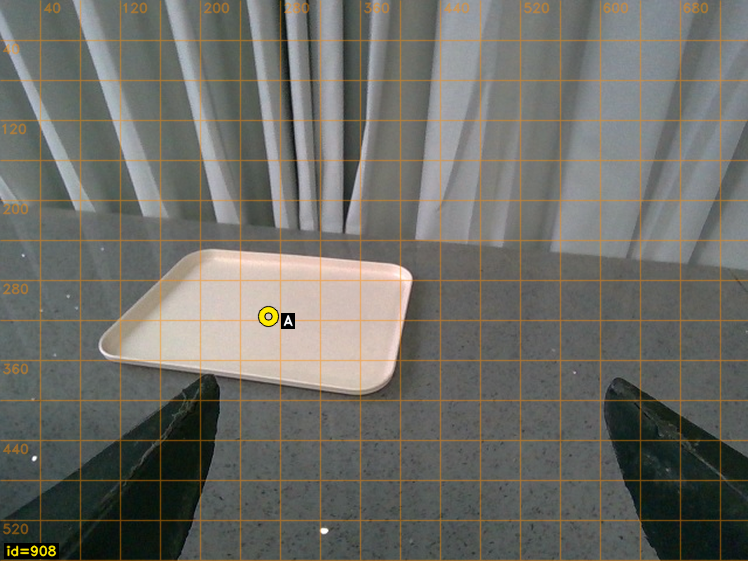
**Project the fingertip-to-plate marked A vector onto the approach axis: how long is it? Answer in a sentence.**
It's 36.6 centimetres.

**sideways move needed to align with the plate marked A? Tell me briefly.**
Probably 13.0 centimetres to the left.

